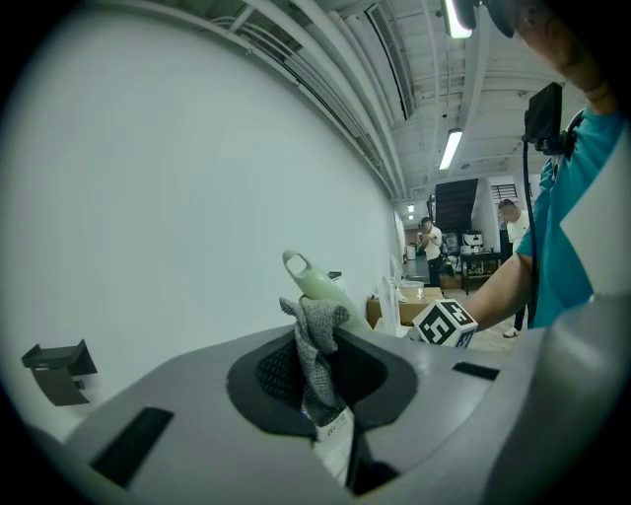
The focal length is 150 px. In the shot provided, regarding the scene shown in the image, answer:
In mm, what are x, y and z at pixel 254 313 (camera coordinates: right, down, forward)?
(-238, 248, 536)

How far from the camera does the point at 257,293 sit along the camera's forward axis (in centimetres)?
55.9

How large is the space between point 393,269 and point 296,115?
2919 mm

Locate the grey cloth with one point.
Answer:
(317, 356)

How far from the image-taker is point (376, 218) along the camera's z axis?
231.4 centimetres

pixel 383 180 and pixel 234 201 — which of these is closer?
pixel 234 201

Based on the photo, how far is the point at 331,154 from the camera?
1.242 metres

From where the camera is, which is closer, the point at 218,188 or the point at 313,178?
the point at 218,188

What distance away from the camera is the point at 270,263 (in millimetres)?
627

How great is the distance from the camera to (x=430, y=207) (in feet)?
14.336

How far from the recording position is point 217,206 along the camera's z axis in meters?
0.456

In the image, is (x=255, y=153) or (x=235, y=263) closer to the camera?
(x=235, y=263)

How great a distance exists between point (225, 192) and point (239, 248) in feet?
0.695

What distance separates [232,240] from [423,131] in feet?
9.819

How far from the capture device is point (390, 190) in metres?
3.338

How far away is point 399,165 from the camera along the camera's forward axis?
219.8cm

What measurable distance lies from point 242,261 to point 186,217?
242 millimetres

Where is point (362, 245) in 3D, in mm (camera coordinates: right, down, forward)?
(521, -55, 1619)
